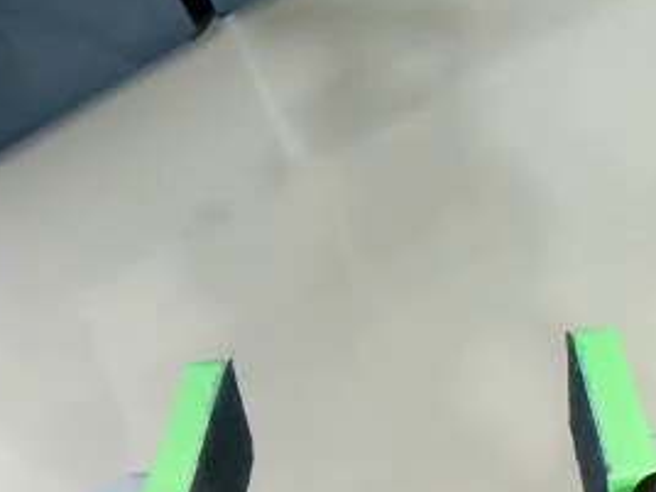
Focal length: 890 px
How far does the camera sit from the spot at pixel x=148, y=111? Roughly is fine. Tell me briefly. Looks like 382 mm.
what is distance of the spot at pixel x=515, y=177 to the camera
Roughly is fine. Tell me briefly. Estimated at 374 mm.
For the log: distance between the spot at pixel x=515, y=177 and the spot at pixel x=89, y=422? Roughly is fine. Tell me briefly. Looks like 228 mm.
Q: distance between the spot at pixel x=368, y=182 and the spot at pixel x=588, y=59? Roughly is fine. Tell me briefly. Estimated: 108 mm.
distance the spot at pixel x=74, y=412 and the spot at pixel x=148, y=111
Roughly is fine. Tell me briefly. approx 148 mm
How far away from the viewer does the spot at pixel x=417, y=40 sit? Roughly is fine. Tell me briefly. It's roughly 367 mm from the lens.
